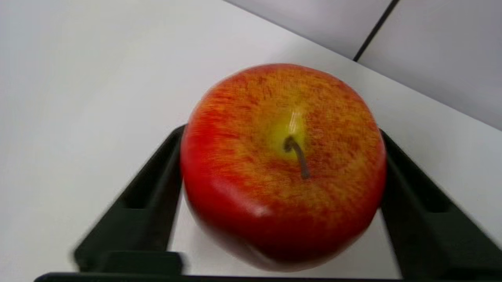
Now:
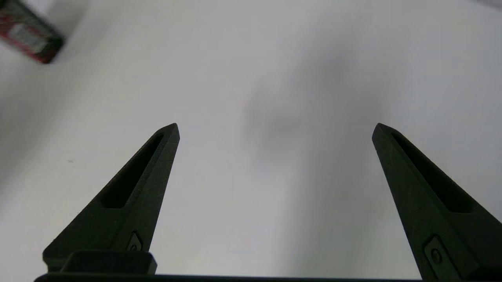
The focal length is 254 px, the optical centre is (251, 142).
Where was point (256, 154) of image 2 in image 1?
out of view
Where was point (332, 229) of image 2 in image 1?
out of view
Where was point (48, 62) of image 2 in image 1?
out of view
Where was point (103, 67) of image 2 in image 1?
out of view
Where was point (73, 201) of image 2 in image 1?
out of view
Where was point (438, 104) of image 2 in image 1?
out of view
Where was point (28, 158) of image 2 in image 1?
out of view
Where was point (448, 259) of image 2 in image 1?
on the gripper
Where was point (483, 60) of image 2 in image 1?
out of view
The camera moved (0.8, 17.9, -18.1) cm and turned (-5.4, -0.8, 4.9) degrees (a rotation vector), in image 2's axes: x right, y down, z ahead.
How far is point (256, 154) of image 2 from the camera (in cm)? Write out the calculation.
Same point in image 1: out of view, so can't triangulate
Estimated depth ≈ 27.8 cm
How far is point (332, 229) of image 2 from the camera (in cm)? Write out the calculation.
Same point in image 1: out of view, so can't triangulate
Estimated depth ≈ 25.6 cm
